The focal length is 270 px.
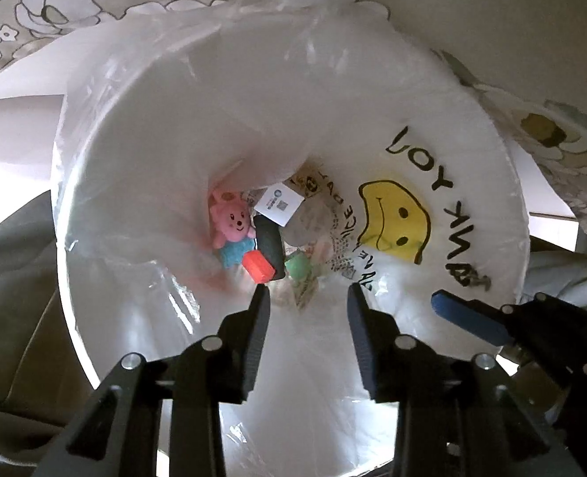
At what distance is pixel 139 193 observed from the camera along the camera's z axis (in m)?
0.111

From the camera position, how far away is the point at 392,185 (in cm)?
21.3

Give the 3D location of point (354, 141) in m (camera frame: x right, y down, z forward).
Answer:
(0.043, -0.069, 0.183)

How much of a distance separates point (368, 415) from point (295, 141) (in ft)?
0.665

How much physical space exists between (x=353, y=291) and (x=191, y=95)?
4.15 inches

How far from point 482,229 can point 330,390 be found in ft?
0.538

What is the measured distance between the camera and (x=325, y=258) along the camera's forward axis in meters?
0.338

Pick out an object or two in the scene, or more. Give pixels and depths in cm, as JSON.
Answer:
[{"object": "pink plush bear", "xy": [231, 225], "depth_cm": 32.1}, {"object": "orange-red block", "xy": [259, 267], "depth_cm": 32.9}, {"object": "QR code", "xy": [279, 205], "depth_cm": 30.8}, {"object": "green block", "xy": [299, 267], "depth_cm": 35.5}, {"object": "dark cylinder", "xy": [270, 242], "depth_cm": 33.7}, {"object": "white plastic bag", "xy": [422, 83], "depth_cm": 9.8}]

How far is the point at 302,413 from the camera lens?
170 mm

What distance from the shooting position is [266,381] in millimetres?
194

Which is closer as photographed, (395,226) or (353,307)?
(353,307)

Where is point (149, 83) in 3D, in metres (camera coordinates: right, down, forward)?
(-0.049, -0.051, 0.071)

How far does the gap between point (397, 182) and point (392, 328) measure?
152 mm

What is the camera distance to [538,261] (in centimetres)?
21.4

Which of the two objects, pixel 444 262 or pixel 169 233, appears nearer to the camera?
pixel 169 233

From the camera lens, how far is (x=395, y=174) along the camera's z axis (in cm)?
19.8

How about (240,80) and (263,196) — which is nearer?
(240,80)

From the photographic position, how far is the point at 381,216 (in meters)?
0.249
